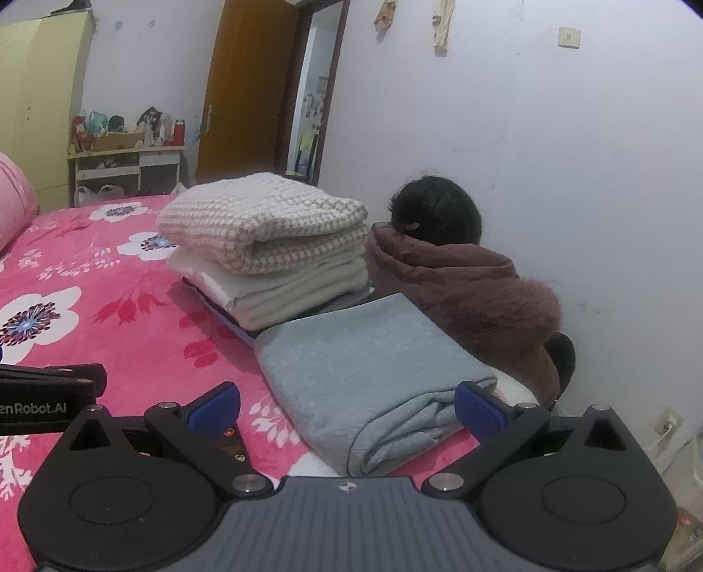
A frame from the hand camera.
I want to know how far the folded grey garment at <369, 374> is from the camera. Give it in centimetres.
37.0 cm
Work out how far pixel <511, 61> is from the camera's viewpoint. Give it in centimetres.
92.8 cm
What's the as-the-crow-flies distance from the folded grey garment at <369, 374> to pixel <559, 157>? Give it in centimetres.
96.9 cm
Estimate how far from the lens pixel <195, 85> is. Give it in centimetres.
195.8 cm
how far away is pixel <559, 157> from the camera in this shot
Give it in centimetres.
87.8 cm
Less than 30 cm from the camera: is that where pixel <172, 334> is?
no
